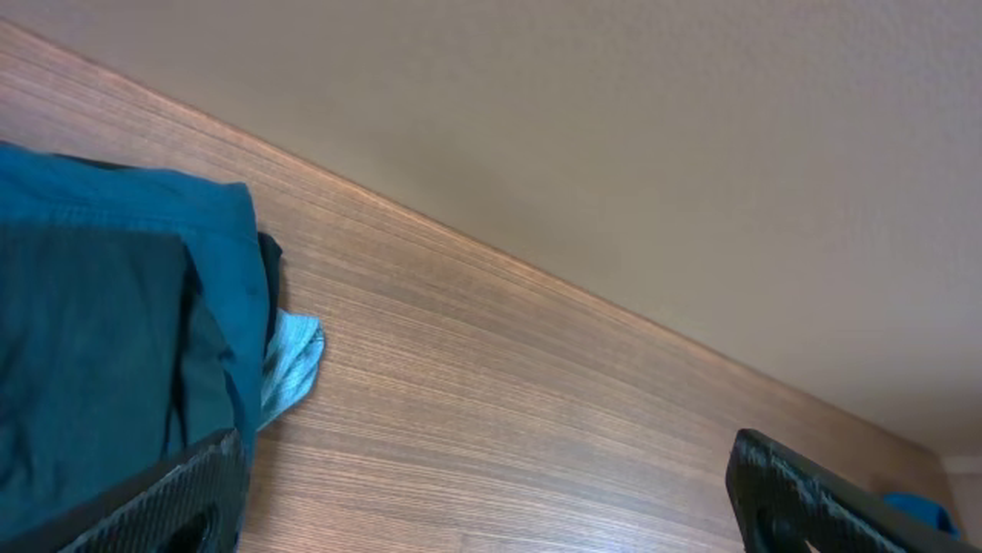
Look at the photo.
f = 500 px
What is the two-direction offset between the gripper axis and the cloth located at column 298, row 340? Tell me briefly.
The gripper should go 142 mm left and 130 mm down.
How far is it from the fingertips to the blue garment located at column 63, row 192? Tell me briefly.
Distance is 308 mm.
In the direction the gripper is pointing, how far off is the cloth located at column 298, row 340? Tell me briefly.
237 mm from the fingertips.
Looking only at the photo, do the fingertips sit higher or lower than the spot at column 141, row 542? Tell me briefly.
In the photo, the fingertips appear higher than the spot at column 141, row 542.
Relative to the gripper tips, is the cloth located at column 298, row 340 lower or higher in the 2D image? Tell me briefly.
In the 2D image, the cloth located at column 298, row 340 appears higher than the gripper tips.
